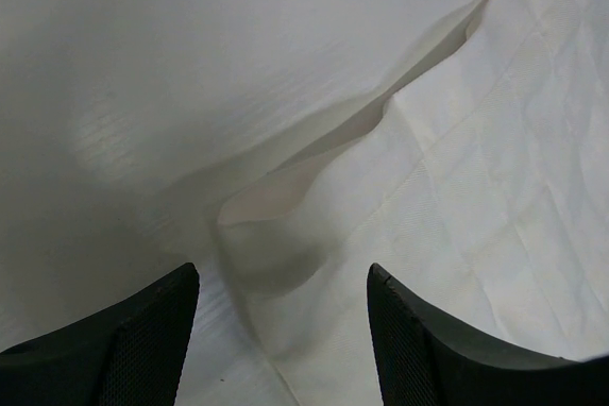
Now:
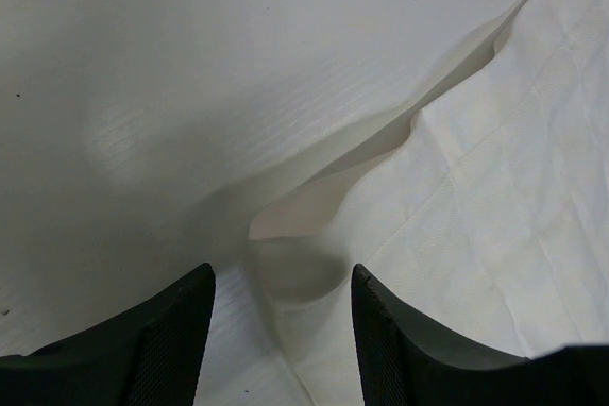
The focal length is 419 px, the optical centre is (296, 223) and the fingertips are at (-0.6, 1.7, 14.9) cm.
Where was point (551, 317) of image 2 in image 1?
[529, 303]
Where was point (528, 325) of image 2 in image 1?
[507, 312]
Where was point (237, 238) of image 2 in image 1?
[206, 223]
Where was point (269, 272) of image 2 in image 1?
[238, 257]
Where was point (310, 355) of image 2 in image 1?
[286, 341]
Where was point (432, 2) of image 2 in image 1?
out of view
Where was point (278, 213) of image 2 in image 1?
[248, 198]
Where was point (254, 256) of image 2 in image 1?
[223, 240]
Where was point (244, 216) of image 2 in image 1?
[213, 201]
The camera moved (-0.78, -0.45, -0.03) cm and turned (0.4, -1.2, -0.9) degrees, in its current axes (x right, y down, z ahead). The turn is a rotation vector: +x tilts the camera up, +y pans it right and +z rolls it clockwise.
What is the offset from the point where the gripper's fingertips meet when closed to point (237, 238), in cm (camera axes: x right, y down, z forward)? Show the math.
Same point in image 1: (206, 223)
Lens distortion: small
Without the rotation = (206, 223) rotated by (-0.4, 1.2, 0.9) degrees = (215, 225)
Disparity in x = 215 - 237 = -22 px
Pixels from centre = 215 - 296 = -81 px
Depth = (focal length * move right - pixels from centre * move ahead) / disparity = (419 * (-0.78) - (-81) * (-0.03)) / (-22) = (-326.82 - 2.43) / (-22) = -329.25 / (-22) = 15.0 cm
Right of the camera = (x - centre x) * depth / focal length = (237 - 296) * 15.0 / 419 = -2.1 cm
Down from the camera = (y - centre y) * depth / focal length = (238 - 223) * 15.0 / 419 = 0.5 cm
From the fingertips = (right, down, depth) - fingertips = (-2.1, 0.5, 15.0) - (-0.6, 1.7, 14.9) = (-1.5, -1.2, 0.1) cm
Between the fingers? maybe
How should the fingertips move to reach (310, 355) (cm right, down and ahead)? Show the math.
Same point in image 1: (286, 341)
Lens distortion: small
Without the rotation = (286, 341) rotated by (-0.4, 1.2, 0.9) degrees = (293, 344)
Disparity in x = 293 - 310 = -17 px
Pixels from centre = 293 - 296 = -3 px
Depth = (focal length * move right - pixels from centre * move ahead) / disparity = (419 * (-0.78) - (-3) * (-0.03)) / (-17) = (-326.82 - 0.09) / (-17) = -326.91 / (-17) = 19.2 cm
Right of the camera = (x - centre x) * depth / focal length = (310 - 296) * 19.2 / 419 = 0.6 cm
Down from the camera = (y - centre y) * depth / focal length = (355 - 223) * 19.2 / 419 = 6.0 cm
From the fingertips = (right, down, depth) - fingertips = (0.6, 6.0, 19.2) - (-0.6, 1.7, 14.9) = (1.2, 4.3, 4.3) cm
Between the fingers? no
